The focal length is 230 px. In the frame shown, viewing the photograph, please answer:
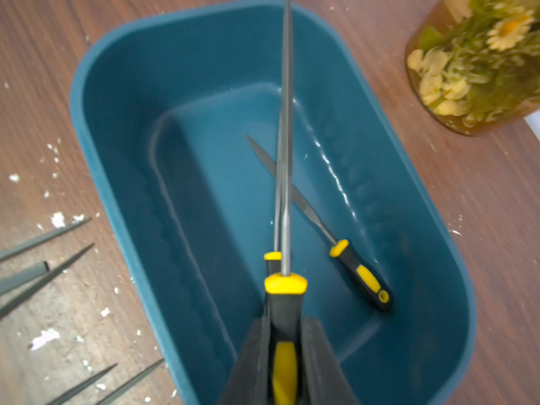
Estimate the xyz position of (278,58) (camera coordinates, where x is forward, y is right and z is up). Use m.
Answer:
(0.187, 0.007, 0.110)

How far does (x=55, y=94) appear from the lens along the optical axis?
0.179 meters

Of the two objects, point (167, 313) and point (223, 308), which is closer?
point (167, 313)

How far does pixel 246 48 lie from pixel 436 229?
0.175 meters

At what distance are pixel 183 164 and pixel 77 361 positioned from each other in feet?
0.452

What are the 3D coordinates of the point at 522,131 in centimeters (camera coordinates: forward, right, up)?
(30.1, 33.9, 8.9)

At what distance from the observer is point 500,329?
22.0cm

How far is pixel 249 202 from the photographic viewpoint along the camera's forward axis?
7.44 inches

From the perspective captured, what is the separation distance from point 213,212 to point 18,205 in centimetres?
12.9

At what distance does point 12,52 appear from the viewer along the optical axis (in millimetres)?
180

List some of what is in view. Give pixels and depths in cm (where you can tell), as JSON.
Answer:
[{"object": "tabletop", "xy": [519, 245], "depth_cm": 25.3}, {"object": "file", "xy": [286, 140]}]

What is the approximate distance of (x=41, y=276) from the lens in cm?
14.8

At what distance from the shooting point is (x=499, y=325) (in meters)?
0.221

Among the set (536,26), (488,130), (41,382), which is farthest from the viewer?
(488,130)

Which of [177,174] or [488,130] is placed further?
[488,130]

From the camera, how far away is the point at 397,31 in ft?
0.964

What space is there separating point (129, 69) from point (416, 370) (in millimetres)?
241

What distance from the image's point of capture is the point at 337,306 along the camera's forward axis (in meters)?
0.181
